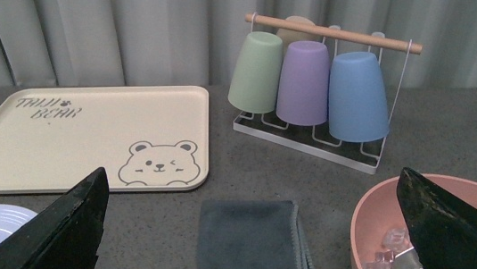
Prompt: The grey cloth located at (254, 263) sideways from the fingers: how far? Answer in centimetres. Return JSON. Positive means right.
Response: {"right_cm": 3.2}

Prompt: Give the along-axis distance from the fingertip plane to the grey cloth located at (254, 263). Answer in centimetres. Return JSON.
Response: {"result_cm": 16.2}

